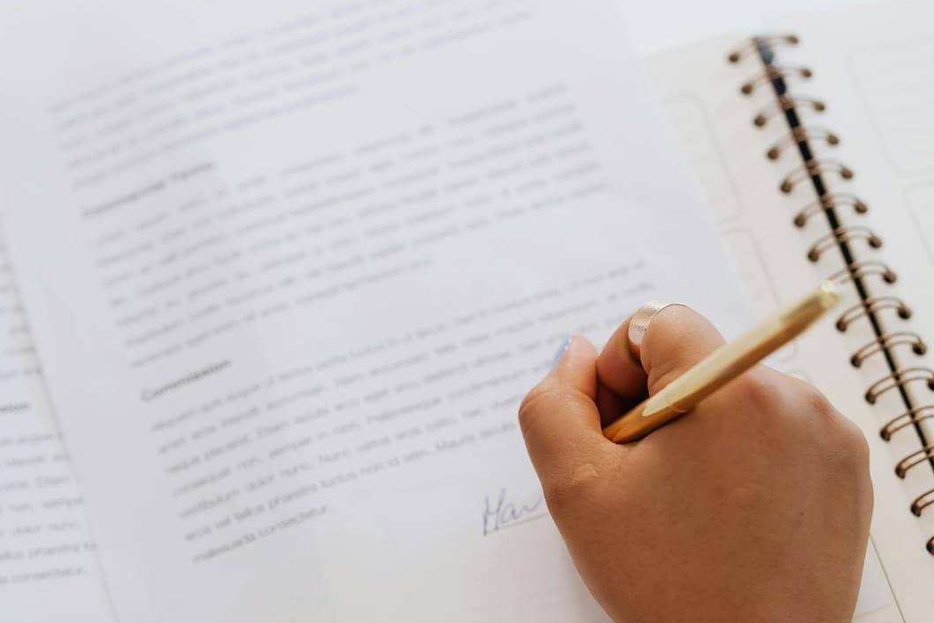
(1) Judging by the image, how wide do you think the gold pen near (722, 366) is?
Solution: 0.9 cm
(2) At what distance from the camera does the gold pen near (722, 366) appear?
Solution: 46.7 cm
